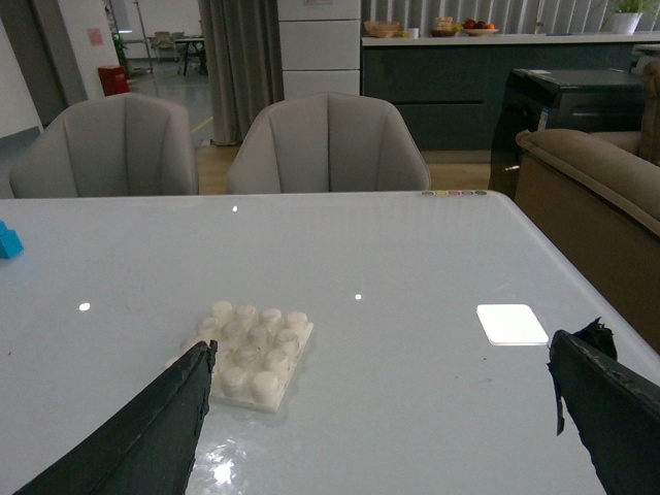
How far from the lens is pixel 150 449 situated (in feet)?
0.236

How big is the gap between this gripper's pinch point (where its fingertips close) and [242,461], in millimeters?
314

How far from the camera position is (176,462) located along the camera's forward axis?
82 mm

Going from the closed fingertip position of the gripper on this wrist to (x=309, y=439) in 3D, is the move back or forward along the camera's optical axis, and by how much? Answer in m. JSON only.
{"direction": "forward", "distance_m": 0.273}

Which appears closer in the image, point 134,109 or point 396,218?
point 396,218

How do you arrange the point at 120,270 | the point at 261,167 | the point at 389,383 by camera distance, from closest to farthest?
the point at 389,383, the point at 120,270, the point at 261,167

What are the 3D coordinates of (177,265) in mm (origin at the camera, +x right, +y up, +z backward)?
(-241, -21, -647)

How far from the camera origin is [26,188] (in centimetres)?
104.7

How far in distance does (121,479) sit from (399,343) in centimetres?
44.0

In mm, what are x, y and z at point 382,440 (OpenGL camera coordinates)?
(47, -172, -373)

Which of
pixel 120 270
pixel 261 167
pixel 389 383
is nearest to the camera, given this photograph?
pixel 389 383

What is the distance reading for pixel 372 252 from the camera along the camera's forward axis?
673mm

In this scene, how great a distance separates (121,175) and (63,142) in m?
0.162

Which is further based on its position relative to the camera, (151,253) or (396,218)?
(396,218)

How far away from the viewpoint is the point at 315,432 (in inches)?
15.00

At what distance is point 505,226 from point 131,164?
0.940m

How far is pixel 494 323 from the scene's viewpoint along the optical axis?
512mm

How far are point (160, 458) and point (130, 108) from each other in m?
1.186

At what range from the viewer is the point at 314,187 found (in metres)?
1.026

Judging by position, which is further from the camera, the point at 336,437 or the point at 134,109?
the point at 134,109

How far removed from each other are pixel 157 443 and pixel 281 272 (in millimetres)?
553

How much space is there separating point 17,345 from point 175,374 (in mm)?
528

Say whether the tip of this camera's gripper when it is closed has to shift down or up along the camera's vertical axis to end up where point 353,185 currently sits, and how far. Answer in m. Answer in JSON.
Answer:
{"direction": "up", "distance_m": 0.187}

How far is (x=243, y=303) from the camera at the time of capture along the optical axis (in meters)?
0.553

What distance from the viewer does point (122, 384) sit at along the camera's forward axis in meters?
0.424

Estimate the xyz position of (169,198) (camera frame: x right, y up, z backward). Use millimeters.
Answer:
(-345, 116, -877)

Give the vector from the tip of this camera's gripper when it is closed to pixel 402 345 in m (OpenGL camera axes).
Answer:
(0.076, -0.087, -0.380)
